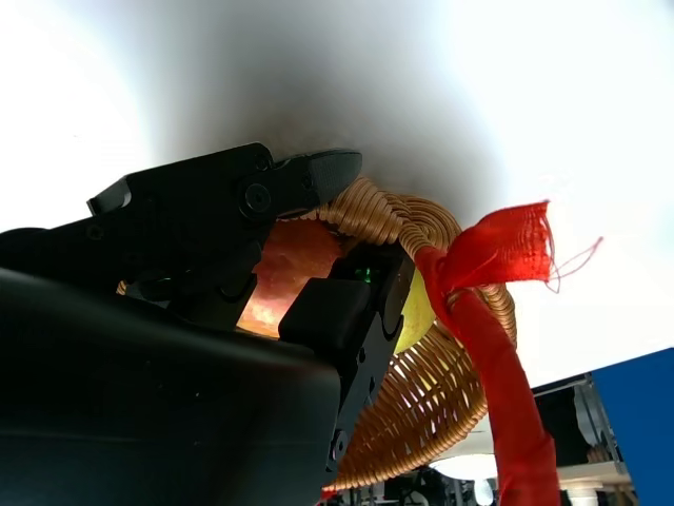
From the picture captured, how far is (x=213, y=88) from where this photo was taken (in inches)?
6.88

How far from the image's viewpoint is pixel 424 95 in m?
0.182

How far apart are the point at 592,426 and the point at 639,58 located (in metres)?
1.962

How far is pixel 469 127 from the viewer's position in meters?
0.197

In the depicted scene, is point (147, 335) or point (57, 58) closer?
point (147, 335)

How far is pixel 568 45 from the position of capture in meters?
0.164

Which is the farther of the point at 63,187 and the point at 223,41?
the point at 63,187

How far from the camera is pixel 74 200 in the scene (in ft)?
0.755

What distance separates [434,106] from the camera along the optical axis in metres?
0.187

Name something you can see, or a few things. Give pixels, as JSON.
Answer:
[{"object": "apple", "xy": [297, 264]}, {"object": "basket wall", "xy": [421, 390]}]

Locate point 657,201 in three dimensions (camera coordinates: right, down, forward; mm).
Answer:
(193, -33, 249)

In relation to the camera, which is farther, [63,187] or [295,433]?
[63,187]

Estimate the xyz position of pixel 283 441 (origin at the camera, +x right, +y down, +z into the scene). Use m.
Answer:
(-0.010, 0.034, 0.076)

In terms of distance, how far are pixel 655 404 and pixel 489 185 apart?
0.946 metres

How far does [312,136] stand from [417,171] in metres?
0.060

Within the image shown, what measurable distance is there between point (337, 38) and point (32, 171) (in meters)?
0.170

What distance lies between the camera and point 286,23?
15.4 cm

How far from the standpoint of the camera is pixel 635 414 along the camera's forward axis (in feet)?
2.956
